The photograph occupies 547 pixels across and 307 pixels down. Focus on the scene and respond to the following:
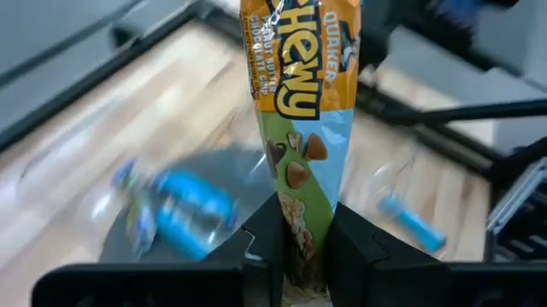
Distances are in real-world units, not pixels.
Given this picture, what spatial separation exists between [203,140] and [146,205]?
5.81 inches

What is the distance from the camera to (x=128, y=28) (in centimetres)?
55.7

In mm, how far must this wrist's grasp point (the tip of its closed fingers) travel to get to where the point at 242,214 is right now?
322

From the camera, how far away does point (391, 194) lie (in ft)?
1.632

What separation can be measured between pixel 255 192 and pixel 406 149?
0.332 m

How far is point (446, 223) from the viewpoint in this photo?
494mm

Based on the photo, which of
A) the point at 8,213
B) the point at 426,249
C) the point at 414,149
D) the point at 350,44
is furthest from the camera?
the point at 414,149

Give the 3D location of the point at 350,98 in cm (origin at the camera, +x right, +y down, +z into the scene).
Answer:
(2.0, -1.6, 7.5)

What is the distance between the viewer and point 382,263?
0.186 feet

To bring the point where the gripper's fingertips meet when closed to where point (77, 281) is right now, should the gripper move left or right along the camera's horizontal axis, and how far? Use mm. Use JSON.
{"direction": "left", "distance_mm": 36}

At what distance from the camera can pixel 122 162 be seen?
426 mm

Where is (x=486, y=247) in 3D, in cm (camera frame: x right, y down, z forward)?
(37.2, 16.1, 48.3)

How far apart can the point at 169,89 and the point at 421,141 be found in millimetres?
522

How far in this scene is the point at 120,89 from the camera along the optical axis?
493 millimetres

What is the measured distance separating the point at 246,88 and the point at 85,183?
324 millimetres

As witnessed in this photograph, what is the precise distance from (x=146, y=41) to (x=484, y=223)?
0.742 m

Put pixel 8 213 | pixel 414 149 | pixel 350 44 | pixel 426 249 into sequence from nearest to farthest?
pixel 350 44 < pixel 8 213 < pixel 426 249 < pixel 414 149

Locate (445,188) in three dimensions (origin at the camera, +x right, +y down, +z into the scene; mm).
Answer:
(332, 63, 538)

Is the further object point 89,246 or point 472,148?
point 472,148

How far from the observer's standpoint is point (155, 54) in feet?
1.818

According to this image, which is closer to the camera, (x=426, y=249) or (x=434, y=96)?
(x=426, y=249)

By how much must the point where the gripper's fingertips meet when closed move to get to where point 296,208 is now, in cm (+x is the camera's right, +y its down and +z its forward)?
(-0.4, -0.4, -2.7)

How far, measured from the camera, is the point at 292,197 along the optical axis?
0.268 ft

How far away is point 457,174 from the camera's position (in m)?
0.561

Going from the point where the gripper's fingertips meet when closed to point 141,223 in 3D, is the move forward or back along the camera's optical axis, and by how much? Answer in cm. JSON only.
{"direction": "forward", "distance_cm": 25.3}

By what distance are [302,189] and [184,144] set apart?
1.372ft

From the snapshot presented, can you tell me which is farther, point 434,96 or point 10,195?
point 434,96
